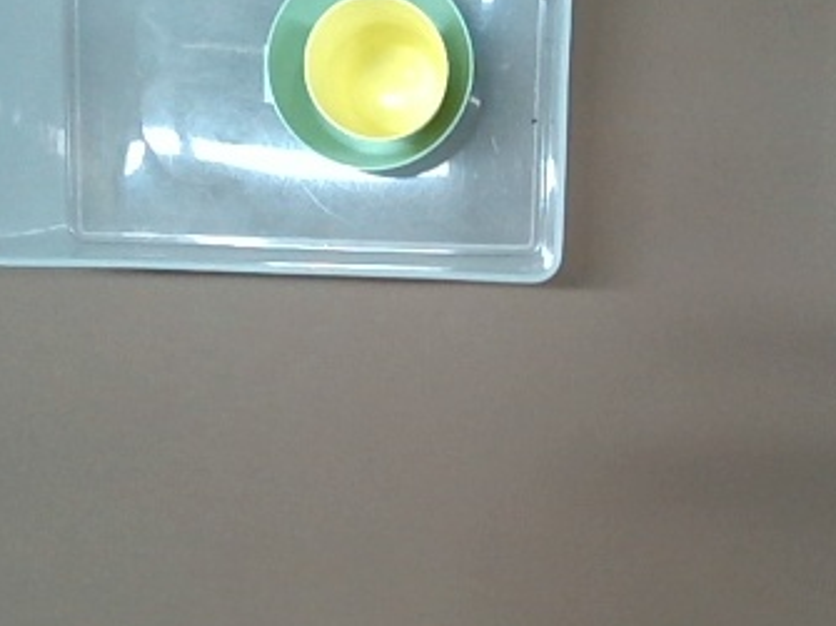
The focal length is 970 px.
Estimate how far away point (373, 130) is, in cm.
57.0
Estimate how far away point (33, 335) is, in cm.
61.3
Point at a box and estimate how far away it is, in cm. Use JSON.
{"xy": [11, 36], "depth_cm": 54.3}
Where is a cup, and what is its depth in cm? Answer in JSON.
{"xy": [378, 66], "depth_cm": 56.5}
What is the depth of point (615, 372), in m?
0.617
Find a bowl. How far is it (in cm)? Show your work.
Pixel: (303, 28)
Endpoints: (270, 29), (466, 95)
Apparent size = sqrt((466 - 270)**2 + (95 - 29)**2) = 207 px
Actual size ~ 12.0 cm
Depth = focal length * actual size / apparent size = 970 * 12.0 / 207 = 56.2 cm
